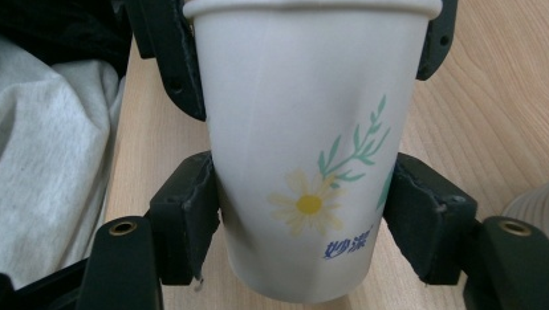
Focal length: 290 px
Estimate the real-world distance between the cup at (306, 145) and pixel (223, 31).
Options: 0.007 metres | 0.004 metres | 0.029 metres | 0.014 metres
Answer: 0.029 metres
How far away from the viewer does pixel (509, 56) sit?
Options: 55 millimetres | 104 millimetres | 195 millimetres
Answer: 195 millimetres
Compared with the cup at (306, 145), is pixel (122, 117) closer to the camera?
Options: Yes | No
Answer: No
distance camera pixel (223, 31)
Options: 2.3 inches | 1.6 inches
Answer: 2.3 inches
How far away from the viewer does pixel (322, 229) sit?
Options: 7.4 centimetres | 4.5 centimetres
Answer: 7.4 centimetres
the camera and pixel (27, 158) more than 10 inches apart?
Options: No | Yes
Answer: No
